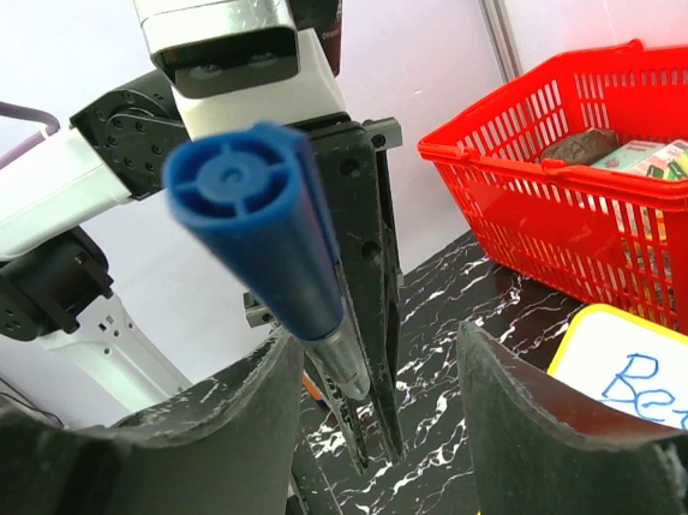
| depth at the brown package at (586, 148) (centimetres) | 71.6 |
